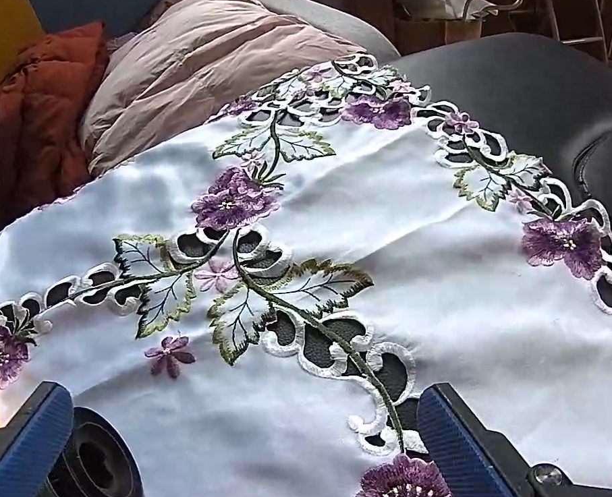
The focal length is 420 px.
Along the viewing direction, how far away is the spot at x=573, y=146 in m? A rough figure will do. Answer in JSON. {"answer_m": 0.29}
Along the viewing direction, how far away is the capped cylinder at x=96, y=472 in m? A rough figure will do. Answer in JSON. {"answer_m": 0.15}
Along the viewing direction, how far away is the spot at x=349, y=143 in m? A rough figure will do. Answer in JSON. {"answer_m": 0.32}
